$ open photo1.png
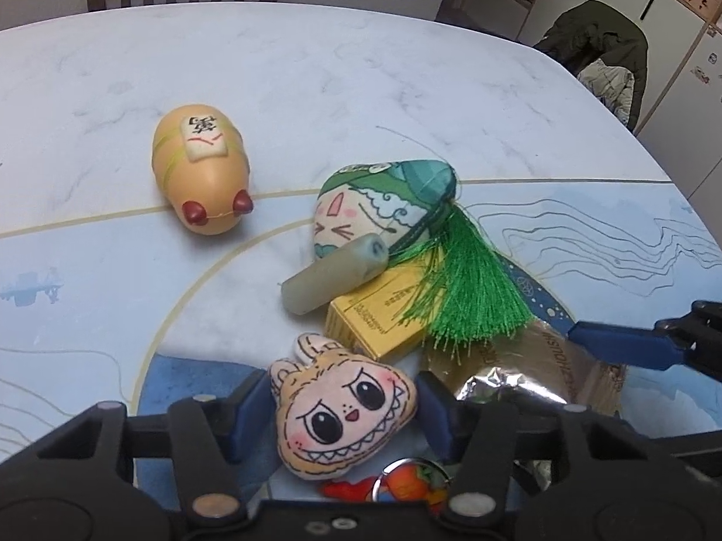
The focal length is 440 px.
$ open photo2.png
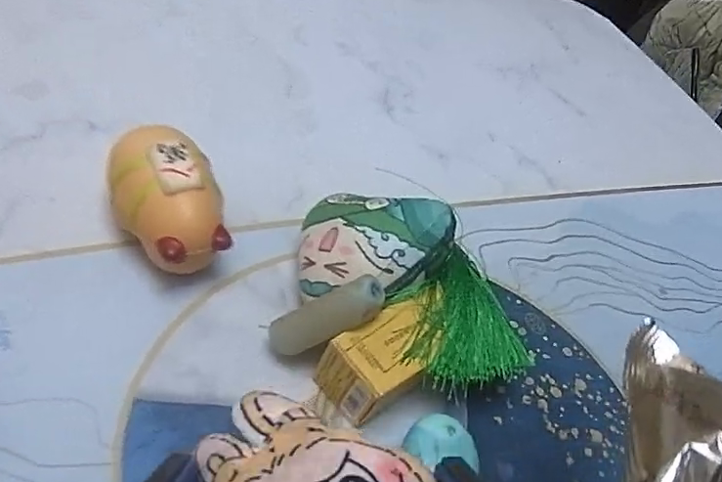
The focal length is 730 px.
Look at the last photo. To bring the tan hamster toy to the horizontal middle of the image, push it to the right.
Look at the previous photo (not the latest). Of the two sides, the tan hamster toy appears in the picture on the left.
